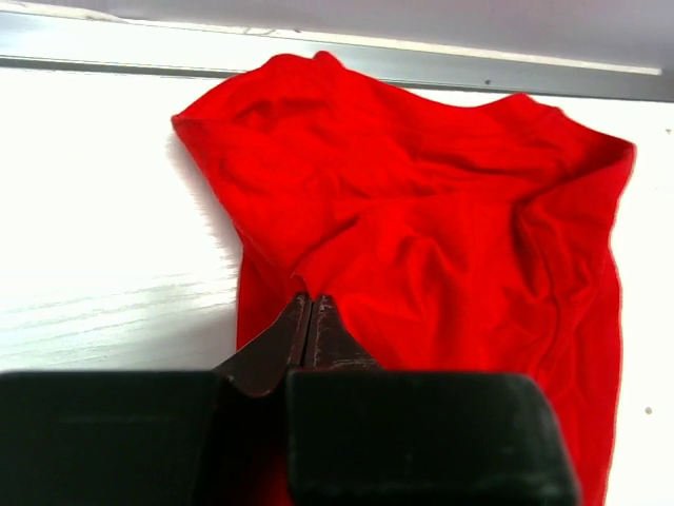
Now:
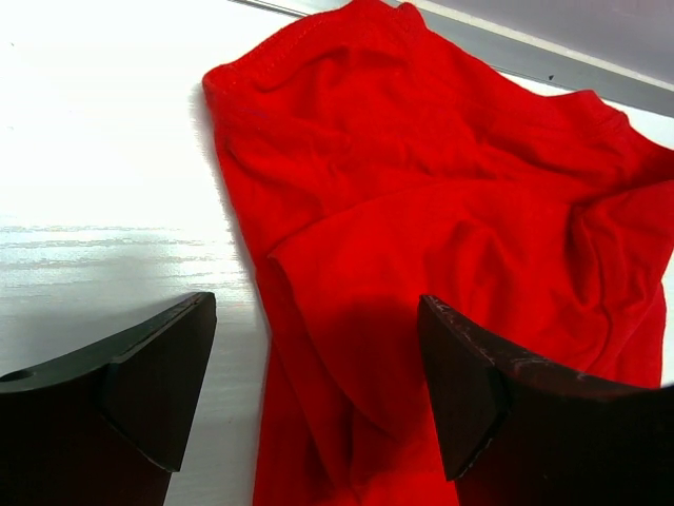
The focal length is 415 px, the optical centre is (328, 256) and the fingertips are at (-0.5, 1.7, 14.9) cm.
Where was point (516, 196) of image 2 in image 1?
[454, 205]
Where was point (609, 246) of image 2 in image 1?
[549, 238]
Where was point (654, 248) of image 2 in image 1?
[592, 235]
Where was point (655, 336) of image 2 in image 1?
[612, 318]
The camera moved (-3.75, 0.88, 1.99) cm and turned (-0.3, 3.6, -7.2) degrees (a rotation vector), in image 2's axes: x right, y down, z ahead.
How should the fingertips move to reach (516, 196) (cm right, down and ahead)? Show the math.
In image 1: (454, 205)
Lens distortion: small
With the camera's turn undone = (454, 205) rotated by (0.3, -3.6, 7.2) degrees = (432, 218)
Parallax in x = 432 - 516 = -84 px
Pixels from centre = 432 - 328 = 104 px
Depth = (focal length * move right - pixels from centre * move ahead) / parallax = (415 * (-3.75) - 104 * 1.99) / (-84) = (-1556.25 - 206.96) / (-84) = -1763.21 / (-84) = 21.0 cm
Right of the camera = (x - centre x) * depth / focal length = (516 - 328) * 21.0 / 415 = 9.5 cm
Down from the camera = (y - centre y) * depth / focal length = (196 - 256) * 21.0 / 415 = -3.0 cm
Offset = (right, down, depth) - fingertips = (9.5, -3.0, 21.0) - (-0.5, 1.7, 14.9) = (10.0, -4.7, 6.1) cm
Between the fingers? no
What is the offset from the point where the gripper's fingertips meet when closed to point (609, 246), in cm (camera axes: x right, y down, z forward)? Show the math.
In image 1: (549, 238)
Lens distortion: small
With the camera's turn undone = (549, 238) rotated by (0.3, -3.6, 7.2) degrees = (517, 262)
Parallax in x = 517 - 609 = -92 px
Pixels from centre = 517 - 328 = 189 px
Depth = (focal length * move right - pixels from centre * move ahead) / parallax = (415 * (-3.75) - 189 * 1.99) / (-92) = (-1556.25 - 376.11) / (-92) = -1932.36 / (-92) = 21.0 cm
Right of the camera = (x - centre x) * depth / focal length = (609 - 328) * 21.0 / 415 = 14.2 cm
Down from the camera = (y - centre y) * depth / focal length = (246 - 256) * 21.0 / 415 = -0.5 cm
Offset = (right, down, depth) - fingertips = (14.2, -0.5, 21.0) - (-0.5, 1.7, 14.9) = (14.7, -2.2, 6.1) cm
Between the fingers? no
